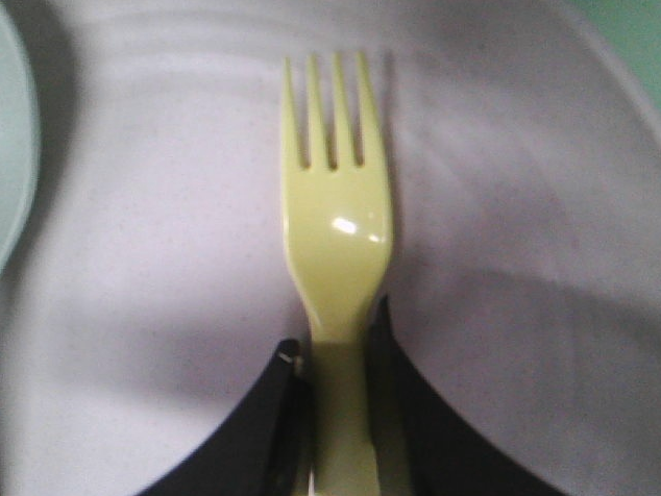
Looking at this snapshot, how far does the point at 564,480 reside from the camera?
0.120m

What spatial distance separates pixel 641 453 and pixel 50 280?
0.142 meters

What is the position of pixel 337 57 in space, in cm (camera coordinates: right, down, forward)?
(0.1, -4.0, 10.8)

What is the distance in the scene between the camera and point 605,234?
106mm

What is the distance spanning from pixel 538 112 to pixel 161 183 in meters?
0.087

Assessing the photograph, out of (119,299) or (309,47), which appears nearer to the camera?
(309,47)

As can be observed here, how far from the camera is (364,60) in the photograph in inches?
4.25

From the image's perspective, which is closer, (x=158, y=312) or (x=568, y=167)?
(x=568, y=167)

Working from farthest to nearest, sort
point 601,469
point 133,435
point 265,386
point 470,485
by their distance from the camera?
point 133,435
point 601,469
point 265,386
point 470,485

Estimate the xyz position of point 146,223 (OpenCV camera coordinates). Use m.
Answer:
(-0.046, -0.006, 0.127)

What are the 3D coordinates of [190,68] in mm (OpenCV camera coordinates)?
(-33, -42, 120)

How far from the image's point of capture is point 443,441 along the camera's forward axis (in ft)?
0.244

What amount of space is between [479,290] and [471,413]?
0.030m

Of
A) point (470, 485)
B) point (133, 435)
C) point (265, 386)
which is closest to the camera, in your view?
point (470, 485)

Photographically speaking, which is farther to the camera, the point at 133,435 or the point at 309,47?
the point at 133,435

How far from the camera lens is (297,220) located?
0.111 meters

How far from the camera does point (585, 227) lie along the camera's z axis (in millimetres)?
107

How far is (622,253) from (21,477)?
0.508 feet

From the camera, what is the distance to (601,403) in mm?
114

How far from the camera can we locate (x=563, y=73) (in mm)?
100

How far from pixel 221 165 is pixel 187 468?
72 mm

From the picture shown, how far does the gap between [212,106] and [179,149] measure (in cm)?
1.3

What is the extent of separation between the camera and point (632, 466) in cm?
11.2
